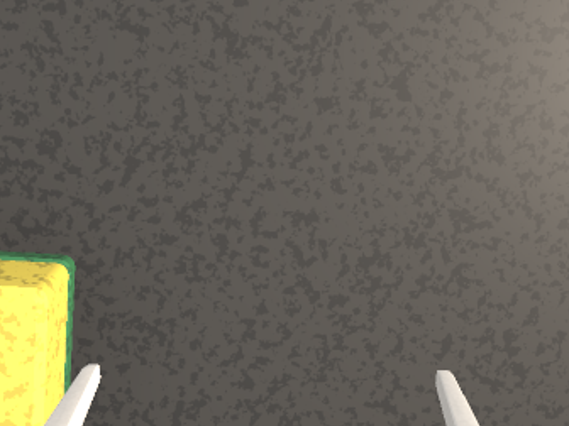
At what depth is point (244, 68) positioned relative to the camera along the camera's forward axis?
0.536 feet

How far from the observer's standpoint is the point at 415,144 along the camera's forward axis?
6.77 inches

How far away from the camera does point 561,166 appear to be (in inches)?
6.96

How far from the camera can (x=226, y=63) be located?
16.3cm

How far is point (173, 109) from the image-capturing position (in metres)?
0.165

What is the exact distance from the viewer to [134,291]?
0.577 feet

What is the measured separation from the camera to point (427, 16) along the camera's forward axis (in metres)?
0.164

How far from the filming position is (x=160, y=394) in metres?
0.184

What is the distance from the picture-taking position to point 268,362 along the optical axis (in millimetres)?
184

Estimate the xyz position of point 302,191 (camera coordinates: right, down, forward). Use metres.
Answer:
(0.005, -0.006, 0.173)
